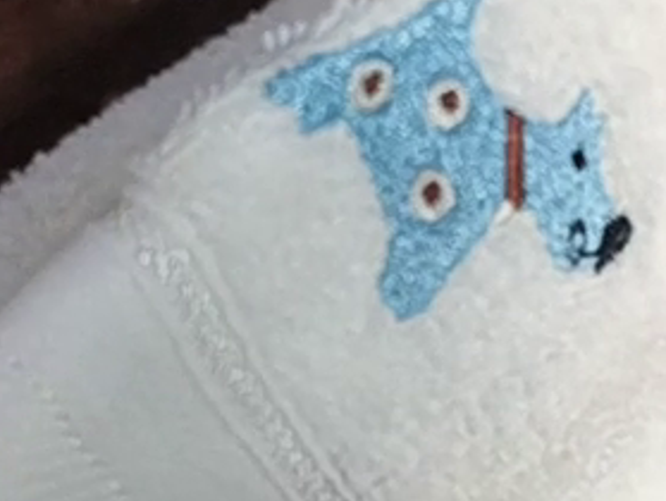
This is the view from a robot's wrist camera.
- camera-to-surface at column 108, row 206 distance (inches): 3
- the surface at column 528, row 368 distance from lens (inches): 4
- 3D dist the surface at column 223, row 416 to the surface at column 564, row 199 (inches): 2
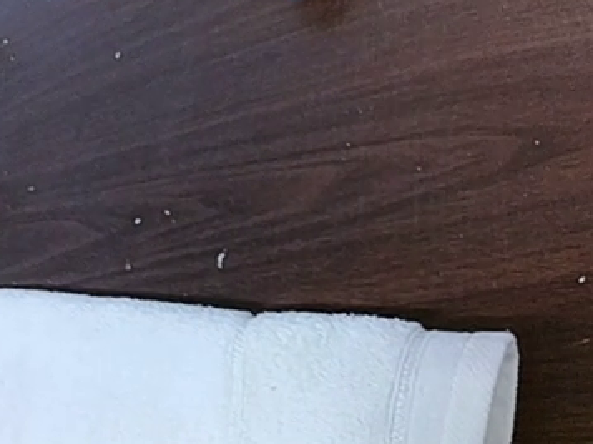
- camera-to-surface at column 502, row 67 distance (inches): 8
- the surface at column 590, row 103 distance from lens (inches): 7
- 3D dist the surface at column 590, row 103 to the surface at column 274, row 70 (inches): 6
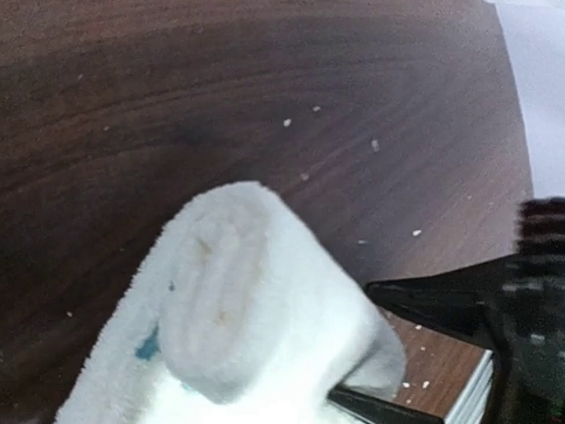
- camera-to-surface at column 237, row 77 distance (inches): 6
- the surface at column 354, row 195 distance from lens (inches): 8
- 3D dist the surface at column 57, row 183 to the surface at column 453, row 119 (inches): 11
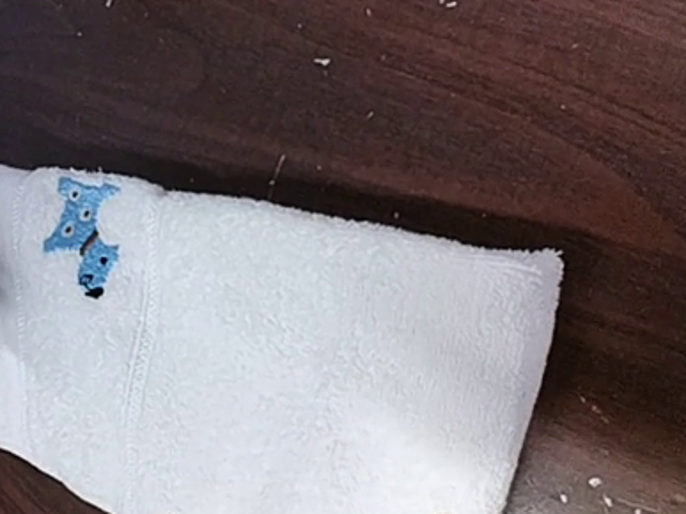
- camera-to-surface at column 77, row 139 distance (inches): 10
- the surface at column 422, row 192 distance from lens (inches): 7
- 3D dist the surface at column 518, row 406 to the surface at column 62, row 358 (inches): 7
